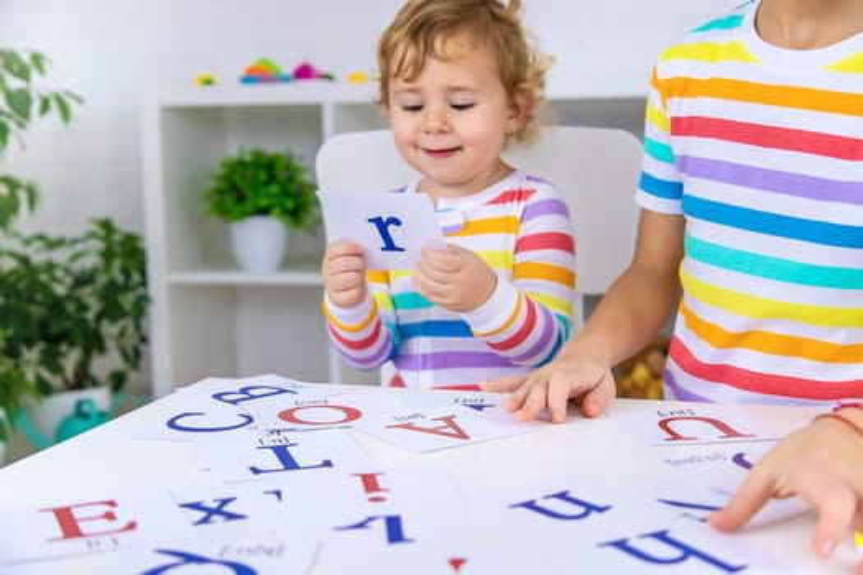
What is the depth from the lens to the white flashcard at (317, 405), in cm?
81.2
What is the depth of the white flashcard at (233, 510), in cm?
58.3
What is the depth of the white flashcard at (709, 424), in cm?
75.7
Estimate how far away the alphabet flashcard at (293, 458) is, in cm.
68.6
